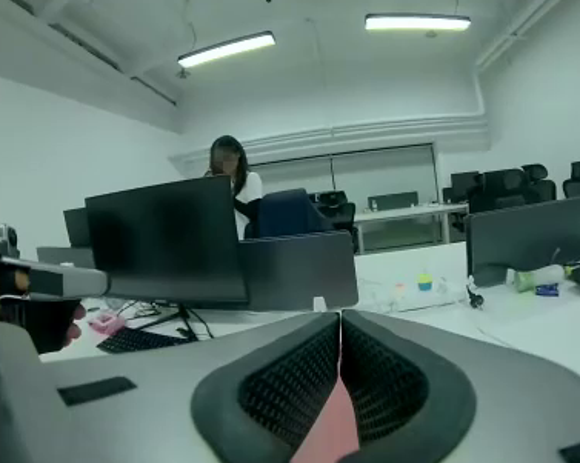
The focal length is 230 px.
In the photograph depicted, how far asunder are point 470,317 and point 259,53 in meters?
3.91

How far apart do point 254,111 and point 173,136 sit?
5.160 ft

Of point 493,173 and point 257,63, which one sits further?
point 257,63

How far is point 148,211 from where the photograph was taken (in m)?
0.67

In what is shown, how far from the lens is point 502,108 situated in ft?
7.11

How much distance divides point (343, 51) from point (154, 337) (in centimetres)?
387.8

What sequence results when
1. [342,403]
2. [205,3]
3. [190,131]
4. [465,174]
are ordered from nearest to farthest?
[342,403] < [205,3] < [465,174] < [190,131]

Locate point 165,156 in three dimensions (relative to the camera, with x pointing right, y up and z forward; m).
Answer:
(-2.139, 1.193, 3.710)

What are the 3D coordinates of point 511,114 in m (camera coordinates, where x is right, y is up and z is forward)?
(2.985, 1.540, 2.015)

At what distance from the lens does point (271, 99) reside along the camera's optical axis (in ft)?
11.55

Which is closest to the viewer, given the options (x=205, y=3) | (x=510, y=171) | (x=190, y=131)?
(x=510, y=171)

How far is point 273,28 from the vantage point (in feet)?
7.88

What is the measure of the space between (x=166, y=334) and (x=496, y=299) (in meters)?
1.00

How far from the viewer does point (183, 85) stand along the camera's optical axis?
144.60 inches

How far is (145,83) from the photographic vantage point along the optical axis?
315.3 cm

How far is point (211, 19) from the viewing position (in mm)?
2178

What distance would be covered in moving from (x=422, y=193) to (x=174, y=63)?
14.871 feet

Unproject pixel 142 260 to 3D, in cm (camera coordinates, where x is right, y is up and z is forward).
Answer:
(-46.3, -10.0, 70.7)

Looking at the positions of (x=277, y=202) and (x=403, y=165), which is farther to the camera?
(x=403, y=165)

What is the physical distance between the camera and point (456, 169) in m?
3.02

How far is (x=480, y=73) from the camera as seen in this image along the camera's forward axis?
2.37 metres

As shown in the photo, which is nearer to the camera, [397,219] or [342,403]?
[342,403]

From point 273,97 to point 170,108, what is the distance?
1.97 metres
